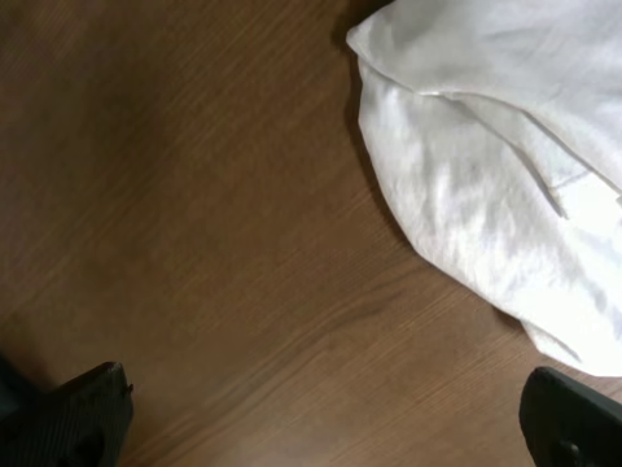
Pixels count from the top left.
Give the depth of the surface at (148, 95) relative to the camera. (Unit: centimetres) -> 28.9 cm
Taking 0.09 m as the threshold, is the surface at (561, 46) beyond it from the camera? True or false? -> true
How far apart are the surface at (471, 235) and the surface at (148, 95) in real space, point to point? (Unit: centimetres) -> 23.1 cm
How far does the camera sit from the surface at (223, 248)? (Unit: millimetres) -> 302 mm
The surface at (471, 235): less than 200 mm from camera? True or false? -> false
